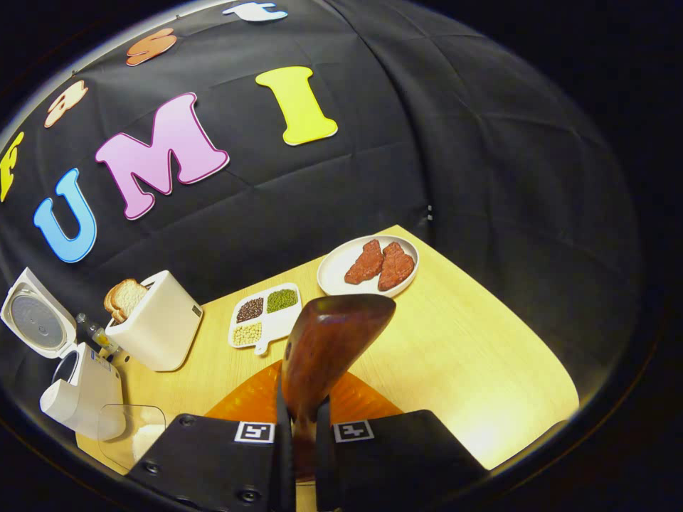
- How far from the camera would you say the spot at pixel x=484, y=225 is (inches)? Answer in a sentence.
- Relative to the camera, the spot at pixel x=484, y=225 sits at a depth of 24.6 in.
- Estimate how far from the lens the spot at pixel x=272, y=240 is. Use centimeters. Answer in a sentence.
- The spot at pixel x=272, y=240 sits 63.5 cm from the camera.
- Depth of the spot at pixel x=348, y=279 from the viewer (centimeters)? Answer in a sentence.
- From the viewpoint of this photo, the spot at pixel x=348, y=279 is 43.8 cm away.
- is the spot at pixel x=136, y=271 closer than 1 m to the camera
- Yes.
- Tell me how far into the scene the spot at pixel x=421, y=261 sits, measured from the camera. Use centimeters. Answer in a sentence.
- The range from the camera to the spot at pixel x=421, y=261 is 42.7 cm.
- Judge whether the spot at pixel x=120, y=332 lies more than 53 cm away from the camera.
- No.
